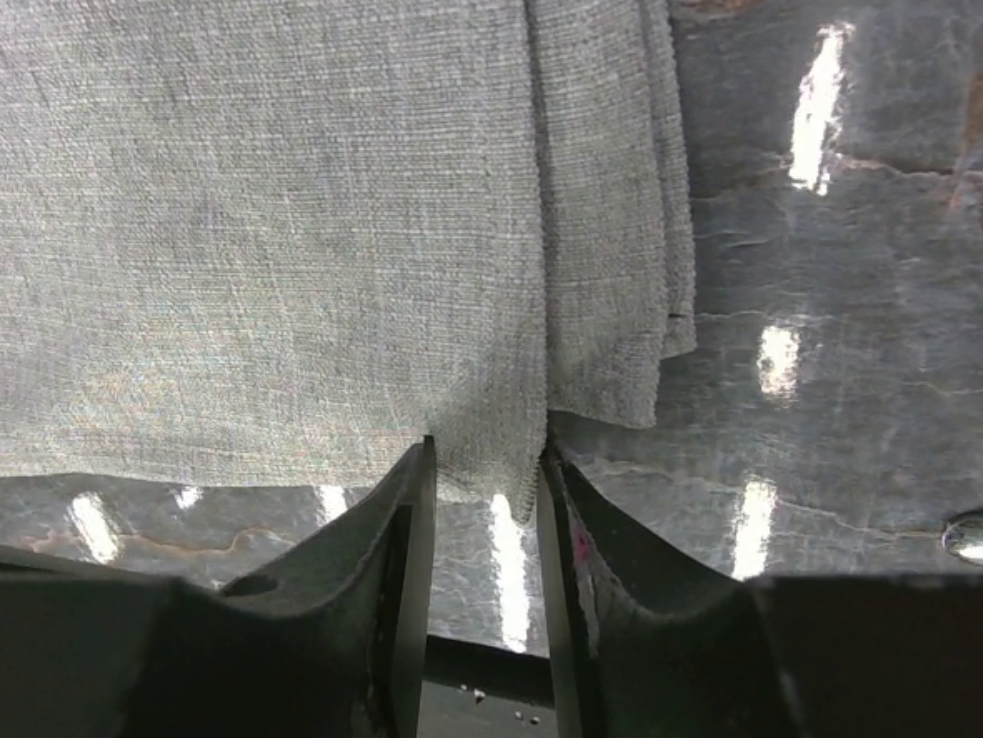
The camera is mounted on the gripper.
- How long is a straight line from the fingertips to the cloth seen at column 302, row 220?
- 6.5 cm
